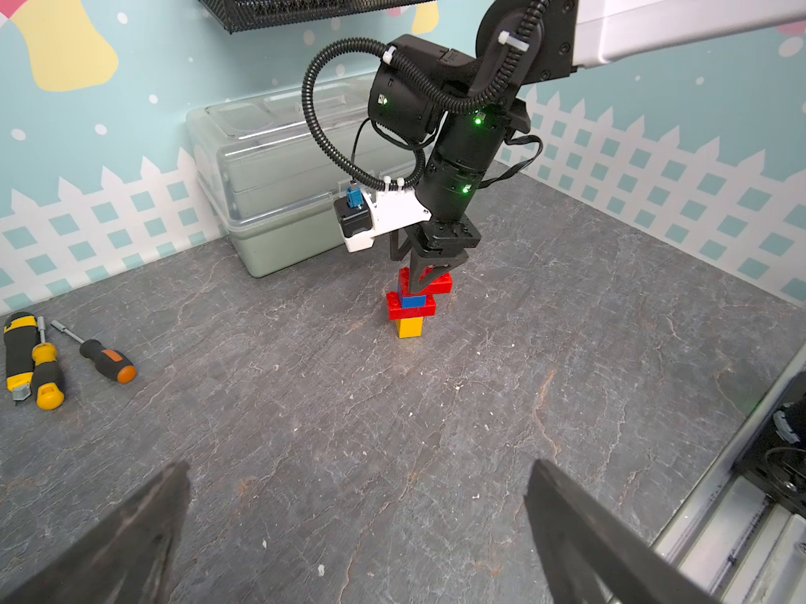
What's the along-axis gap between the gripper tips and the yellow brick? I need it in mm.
338
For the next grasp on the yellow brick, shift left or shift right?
right
